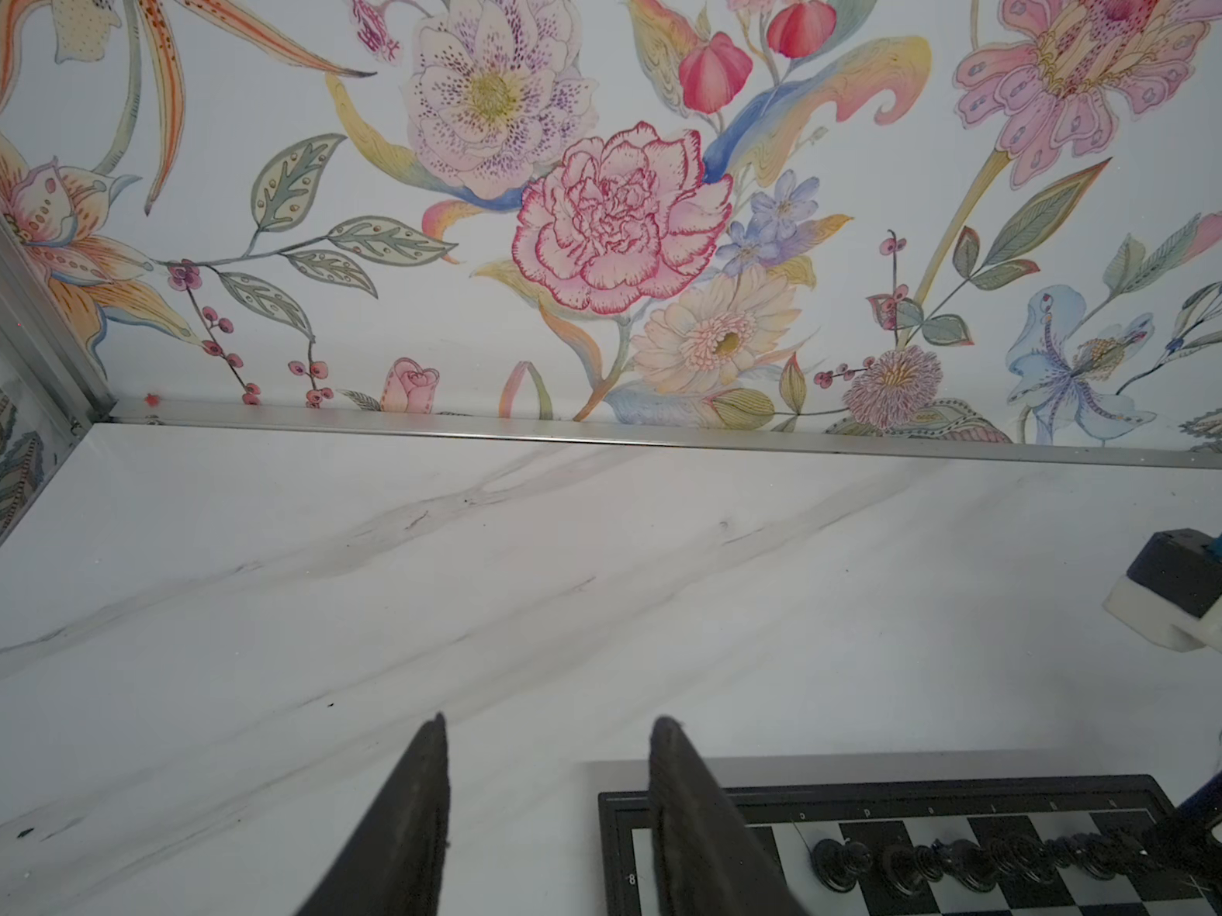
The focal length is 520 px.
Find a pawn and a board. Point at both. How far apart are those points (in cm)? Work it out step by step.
Pawn: pixel (839, 861), depth ≈ 24.7 cm
Board: pixel (886, 812), depth ≈ 27.1 cm
Difference in the image plane ≈ 3.8 cm
Depth difference = 27.1 - 24.7 = 2.4 cm
Distance = sqrt(difference in the image plane^2 + depth difference^2) = sqrt(3.8^2 + 2.4^2) = 4.5 cm
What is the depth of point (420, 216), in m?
0.375
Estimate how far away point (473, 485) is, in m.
0.417
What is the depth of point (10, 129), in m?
0.327
